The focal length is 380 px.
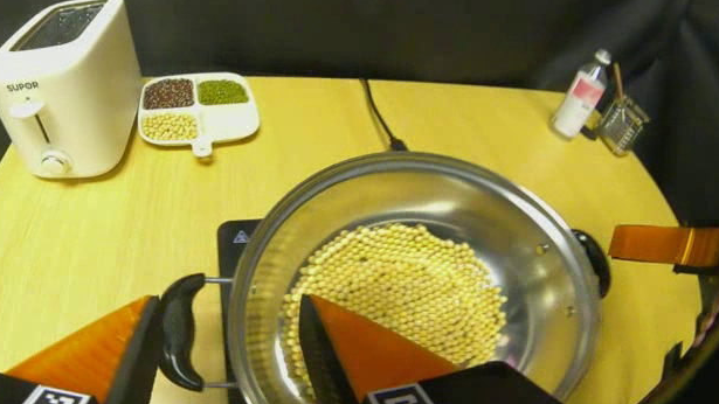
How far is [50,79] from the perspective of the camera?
0.21 meters

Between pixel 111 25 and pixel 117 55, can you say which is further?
pixel 117 55

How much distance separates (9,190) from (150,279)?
0.21 metres

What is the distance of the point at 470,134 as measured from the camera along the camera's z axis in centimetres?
57.1

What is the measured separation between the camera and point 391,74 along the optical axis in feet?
2.01

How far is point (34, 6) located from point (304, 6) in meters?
0.40

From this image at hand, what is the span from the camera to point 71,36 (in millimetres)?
249

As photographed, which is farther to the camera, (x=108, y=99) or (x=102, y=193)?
(x=102, y=193)

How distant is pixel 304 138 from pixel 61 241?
0.32 m

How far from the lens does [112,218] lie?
30.8 cm

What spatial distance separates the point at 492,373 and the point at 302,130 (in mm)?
435

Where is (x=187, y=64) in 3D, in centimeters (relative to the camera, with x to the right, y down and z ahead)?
(-25.2, -23.6, 48.3)

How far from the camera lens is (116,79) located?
31.0cm

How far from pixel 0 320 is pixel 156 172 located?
0.817 feet

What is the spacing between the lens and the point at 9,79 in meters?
0.19

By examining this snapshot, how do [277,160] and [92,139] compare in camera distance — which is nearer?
[92,139]

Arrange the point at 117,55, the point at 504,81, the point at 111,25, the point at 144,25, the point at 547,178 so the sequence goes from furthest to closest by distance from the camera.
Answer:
the point at 504,81 → the point at 547,178 → the point at 144,25 → the point at 117,55 → the point at 111,25

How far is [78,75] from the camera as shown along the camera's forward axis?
0.23 m

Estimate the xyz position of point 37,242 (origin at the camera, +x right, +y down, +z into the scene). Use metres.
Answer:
(-0.296, 0.060, 0.258)

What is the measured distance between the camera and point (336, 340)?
11.9cm

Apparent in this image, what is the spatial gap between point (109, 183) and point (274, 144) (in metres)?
0.21

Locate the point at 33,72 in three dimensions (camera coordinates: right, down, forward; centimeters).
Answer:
(-25.5, -11.3, 19.6)

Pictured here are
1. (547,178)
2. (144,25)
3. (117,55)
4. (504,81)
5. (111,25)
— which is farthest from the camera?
(504,81)
